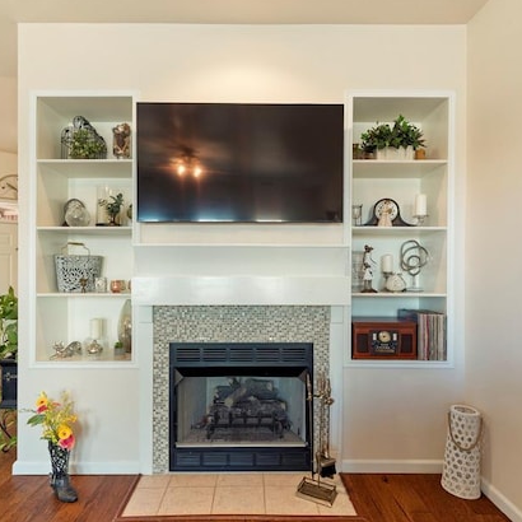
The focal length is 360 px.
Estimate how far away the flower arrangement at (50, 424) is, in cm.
201.4
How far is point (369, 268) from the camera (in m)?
2.388
